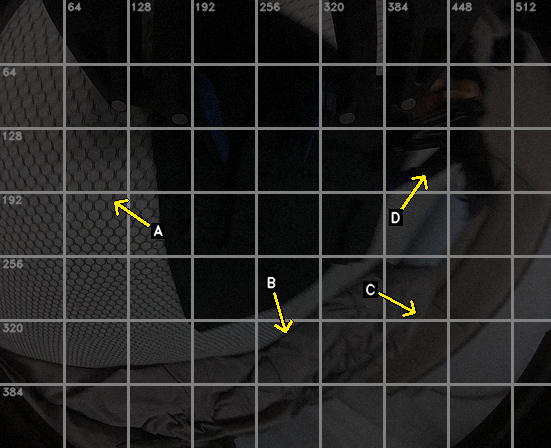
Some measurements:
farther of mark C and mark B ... Mark C.
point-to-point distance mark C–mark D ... 723 mm.
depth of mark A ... 126 mm.
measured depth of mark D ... 250 mm.
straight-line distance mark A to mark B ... 454 mm.
